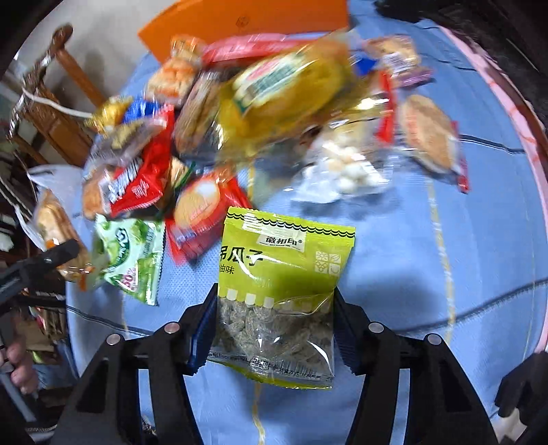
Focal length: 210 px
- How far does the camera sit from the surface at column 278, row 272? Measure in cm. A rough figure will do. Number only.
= 11
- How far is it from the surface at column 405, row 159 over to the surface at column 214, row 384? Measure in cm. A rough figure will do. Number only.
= 26
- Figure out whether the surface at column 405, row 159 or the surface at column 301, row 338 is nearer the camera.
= surface at column 301, row 338
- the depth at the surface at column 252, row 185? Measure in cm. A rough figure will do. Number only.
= 18
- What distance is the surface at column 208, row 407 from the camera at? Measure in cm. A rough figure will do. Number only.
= 14
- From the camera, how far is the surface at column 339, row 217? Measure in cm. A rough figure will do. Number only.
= 15
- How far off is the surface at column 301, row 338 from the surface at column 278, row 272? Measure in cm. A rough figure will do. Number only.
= 4
